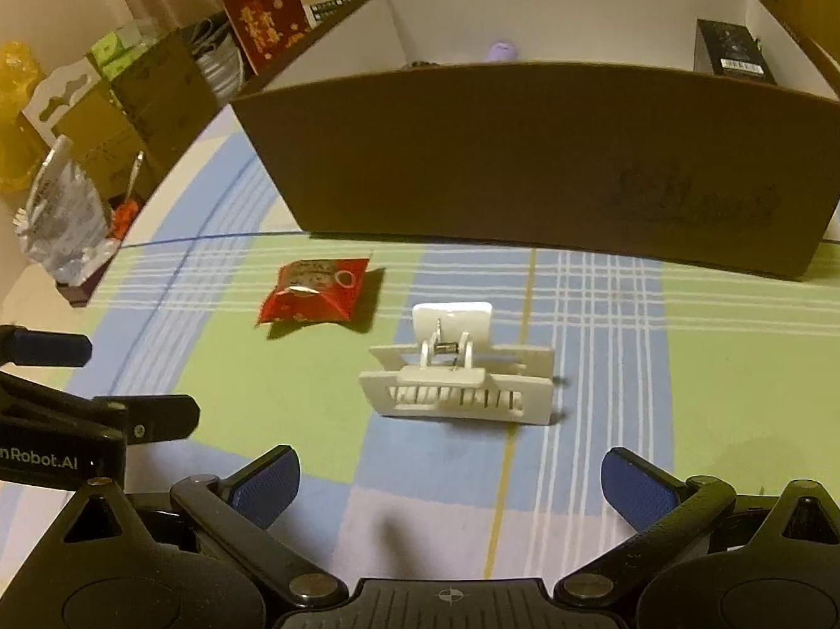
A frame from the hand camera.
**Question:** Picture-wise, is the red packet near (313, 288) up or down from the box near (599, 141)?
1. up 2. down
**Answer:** 2

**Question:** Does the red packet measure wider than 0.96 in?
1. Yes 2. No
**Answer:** 1

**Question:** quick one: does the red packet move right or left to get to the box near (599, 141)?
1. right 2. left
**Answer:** 1

